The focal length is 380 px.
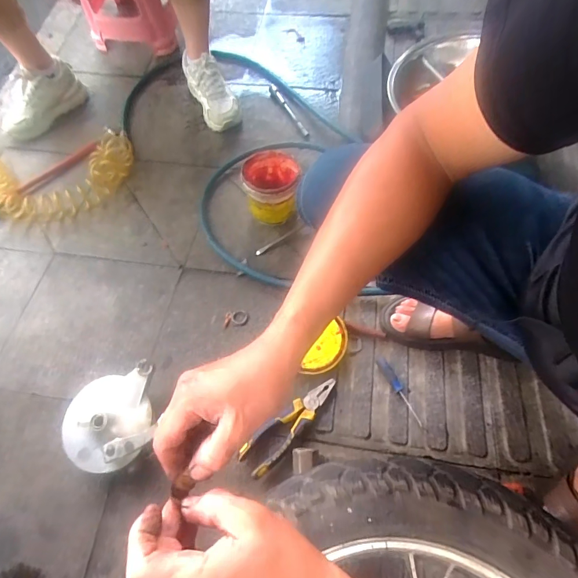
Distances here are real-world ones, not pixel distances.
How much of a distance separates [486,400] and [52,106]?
122.4 cm

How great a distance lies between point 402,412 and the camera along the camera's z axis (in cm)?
62.5

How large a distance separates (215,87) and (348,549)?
38.93 inches

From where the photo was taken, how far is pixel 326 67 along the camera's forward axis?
42.24 inches

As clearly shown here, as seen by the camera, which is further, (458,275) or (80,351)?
(80,351)

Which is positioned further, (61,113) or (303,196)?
(61,113)

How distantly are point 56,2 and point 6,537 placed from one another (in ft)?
4.628

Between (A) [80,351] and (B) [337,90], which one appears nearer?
(A) [80,351]

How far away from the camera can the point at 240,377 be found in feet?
0.984

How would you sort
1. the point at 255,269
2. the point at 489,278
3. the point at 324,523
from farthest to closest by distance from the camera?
1. the point at 255,269
2. the point at 324,523
3. the point at 489,278

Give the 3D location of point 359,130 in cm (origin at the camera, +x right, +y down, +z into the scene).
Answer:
(18.8, -42.5, 102.6)

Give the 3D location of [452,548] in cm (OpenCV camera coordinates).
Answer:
(18.5, 29.3, 42.9)

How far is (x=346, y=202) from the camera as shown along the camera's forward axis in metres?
0.343

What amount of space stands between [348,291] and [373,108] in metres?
0.866

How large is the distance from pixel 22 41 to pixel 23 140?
0.228m

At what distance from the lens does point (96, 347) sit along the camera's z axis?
726 millimetres

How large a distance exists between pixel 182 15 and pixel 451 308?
0.869 m

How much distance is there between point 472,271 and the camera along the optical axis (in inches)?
15.74

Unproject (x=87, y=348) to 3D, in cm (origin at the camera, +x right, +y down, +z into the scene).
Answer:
(-38.6, 11.3, 72.6)

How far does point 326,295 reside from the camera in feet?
1.084

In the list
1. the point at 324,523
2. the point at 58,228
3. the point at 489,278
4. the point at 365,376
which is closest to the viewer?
the point at 489,278

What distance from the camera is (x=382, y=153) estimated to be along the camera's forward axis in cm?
33.6

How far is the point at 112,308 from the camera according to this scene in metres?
0.770
